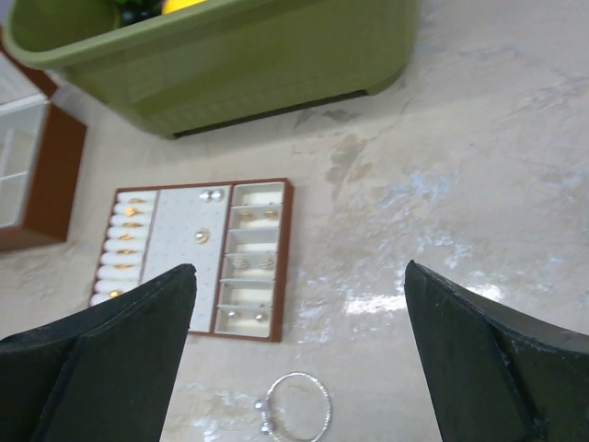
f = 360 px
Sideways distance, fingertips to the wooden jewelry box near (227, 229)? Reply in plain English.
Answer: Compared with the fingertips, the wooden jewelry box near (227, 229) sits off to the side by 7.2 cm to the left.
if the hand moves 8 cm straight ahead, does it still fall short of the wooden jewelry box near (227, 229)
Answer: Yes.
